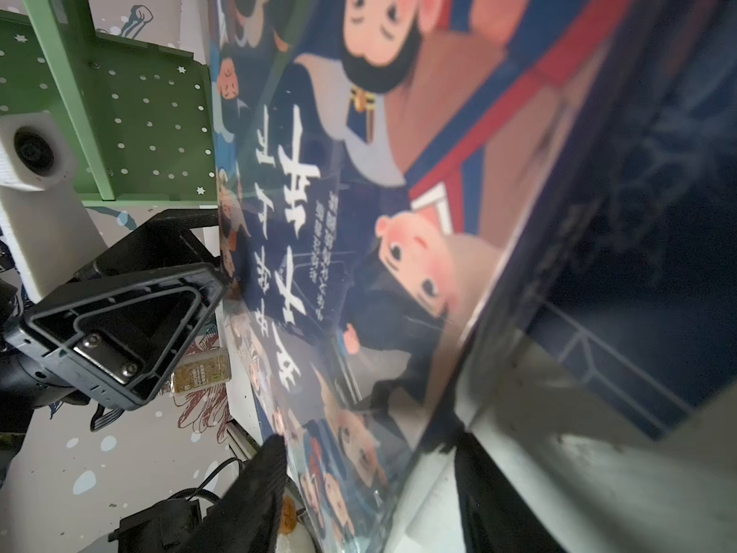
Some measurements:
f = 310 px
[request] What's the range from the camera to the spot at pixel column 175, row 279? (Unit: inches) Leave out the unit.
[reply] 5.8
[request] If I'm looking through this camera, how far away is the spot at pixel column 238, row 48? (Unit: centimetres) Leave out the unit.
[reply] 11.4
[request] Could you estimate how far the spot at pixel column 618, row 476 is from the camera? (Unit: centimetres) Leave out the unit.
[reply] 7.4
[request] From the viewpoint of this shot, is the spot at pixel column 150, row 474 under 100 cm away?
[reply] yes
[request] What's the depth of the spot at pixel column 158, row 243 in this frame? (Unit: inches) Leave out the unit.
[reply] 8.4
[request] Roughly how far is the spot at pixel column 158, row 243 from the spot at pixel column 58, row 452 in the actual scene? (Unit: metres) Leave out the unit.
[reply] 0.592
